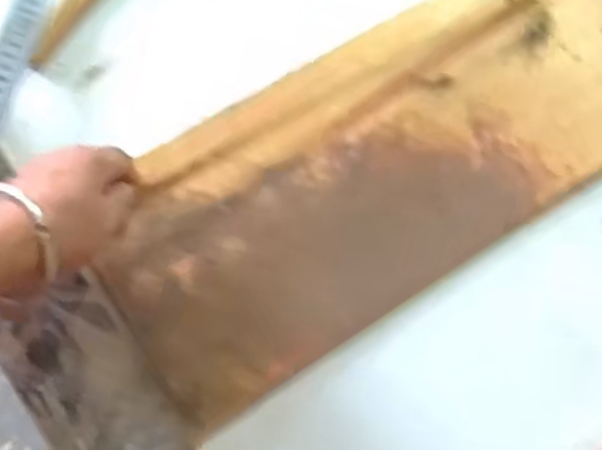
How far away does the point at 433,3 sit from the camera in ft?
2.395

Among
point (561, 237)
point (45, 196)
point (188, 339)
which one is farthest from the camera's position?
point (561, 237)

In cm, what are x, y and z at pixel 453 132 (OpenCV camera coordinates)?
(11.4, -7.0, 72.3)

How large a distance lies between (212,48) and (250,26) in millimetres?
38

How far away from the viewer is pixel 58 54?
71.1 centimetres

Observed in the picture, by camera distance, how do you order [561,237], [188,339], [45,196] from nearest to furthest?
[45,196] → [188,339] → [561,237]

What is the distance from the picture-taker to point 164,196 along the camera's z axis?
2.223ft

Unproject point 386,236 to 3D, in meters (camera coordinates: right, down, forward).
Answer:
(0.062, 0.008, 0.703)

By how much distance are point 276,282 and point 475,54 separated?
241 mm

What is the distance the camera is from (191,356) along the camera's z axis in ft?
2.128

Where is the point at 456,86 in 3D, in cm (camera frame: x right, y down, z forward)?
(11.8, -10.7, 73.4)

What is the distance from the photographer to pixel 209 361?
649 millimetres

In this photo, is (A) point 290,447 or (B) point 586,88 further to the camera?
(B) point 586,88

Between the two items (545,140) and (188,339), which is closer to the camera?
(188,339)

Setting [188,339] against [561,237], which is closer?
[188,339]

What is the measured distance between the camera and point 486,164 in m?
0.719

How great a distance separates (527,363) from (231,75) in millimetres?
323

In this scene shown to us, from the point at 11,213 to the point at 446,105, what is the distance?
366mm

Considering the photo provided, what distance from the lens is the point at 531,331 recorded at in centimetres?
70.0

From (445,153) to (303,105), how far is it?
0.374 ft

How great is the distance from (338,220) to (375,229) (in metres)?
0.028

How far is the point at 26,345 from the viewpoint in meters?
0.614

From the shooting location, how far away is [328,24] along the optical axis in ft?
2.611
